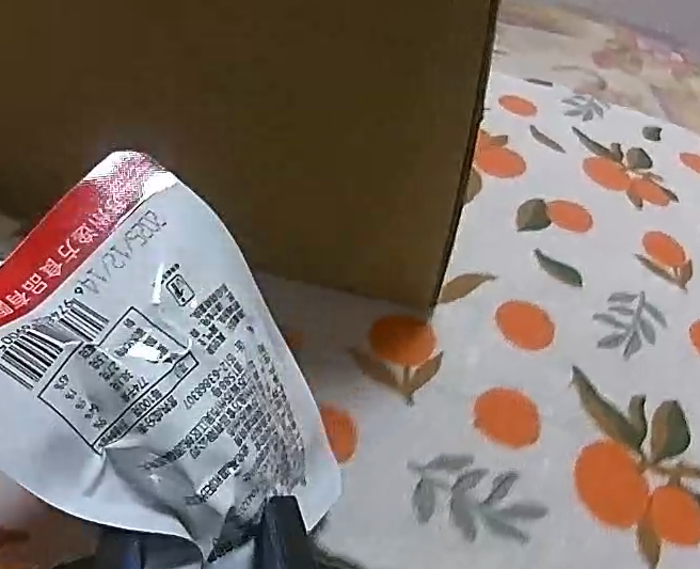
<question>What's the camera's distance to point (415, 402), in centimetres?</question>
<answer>Maybe 17.9 centimetres.</answer>
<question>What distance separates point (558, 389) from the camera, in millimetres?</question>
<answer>Somewhere near 188 millimetres.</answer>
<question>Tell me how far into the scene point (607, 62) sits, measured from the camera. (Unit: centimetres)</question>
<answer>It's roughly 113.2 centimetres from the lens.</answer>
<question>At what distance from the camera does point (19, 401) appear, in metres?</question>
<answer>About 0.091 metres from the camera.</answer>
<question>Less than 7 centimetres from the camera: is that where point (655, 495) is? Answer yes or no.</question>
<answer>No.</answer>
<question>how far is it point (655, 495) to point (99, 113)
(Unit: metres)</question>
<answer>Approximately 0.192 metres.</answer>
